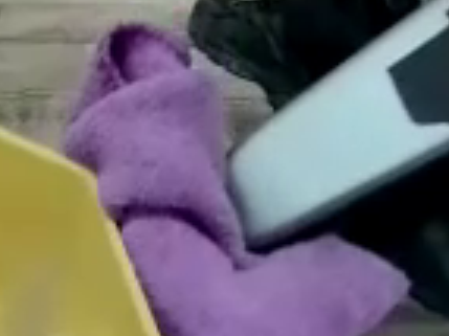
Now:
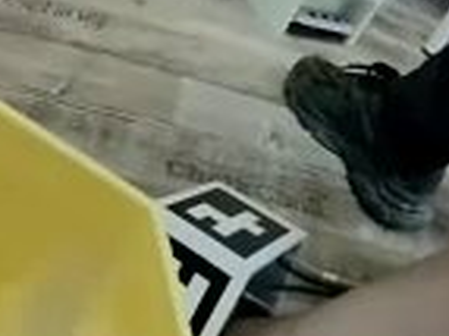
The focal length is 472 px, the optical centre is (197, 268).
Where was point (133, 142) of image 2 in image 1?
[52, 117]
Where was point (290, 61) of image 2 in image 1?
[188, 3]
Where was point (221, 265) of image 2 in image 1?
moved
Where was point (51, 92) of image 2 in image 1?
out of view
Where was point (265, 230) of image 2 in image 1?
moved
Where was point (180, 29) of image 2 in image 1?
[75, 1]
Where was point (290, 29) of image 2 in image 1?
out of view
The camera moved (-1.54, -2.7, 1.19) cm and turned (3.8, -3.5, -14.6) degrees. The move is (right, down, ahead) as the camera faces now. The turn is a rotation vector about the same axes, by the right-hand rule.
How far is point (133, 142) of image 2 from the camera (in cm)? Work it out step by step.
Same point in image 1: (52, 117)
Lens distortion: too large to triangulate
Depth by eye: about 51.7 cm
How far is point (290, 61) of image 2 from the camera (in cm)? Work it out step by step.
Same point in image 1: (188, 3)
Lens distortion: too large to triangulate
Depth by eye: about 69.3 cm
